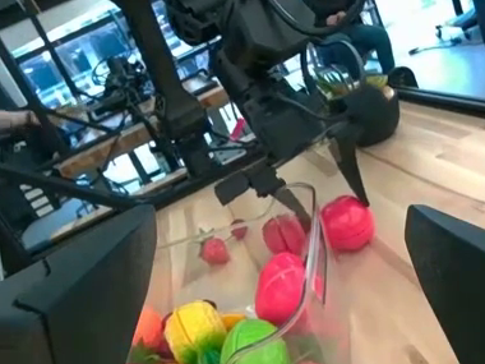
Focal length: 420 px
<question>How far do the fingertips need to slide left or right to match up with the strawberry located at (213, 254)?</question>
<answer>57 mm to the left</answer>
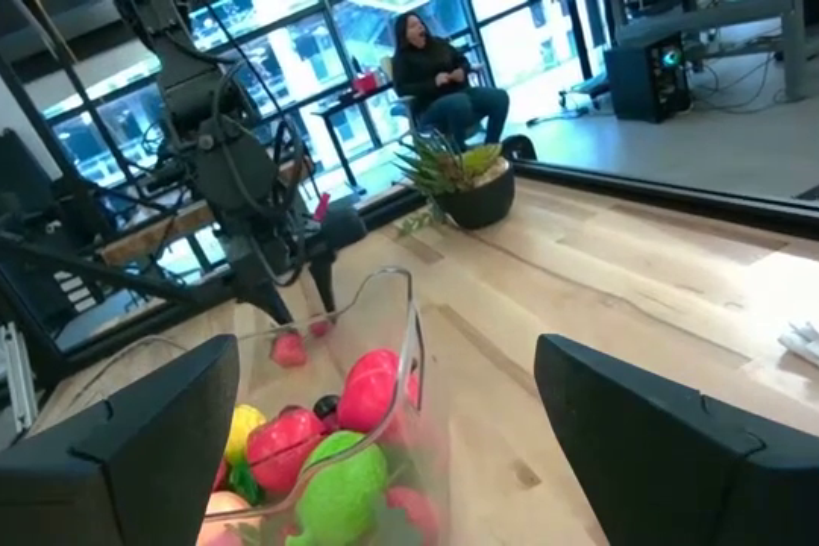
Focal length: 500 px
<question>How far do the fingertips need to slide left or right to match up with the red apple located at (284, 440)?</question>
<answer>53 mm to the left</answer>
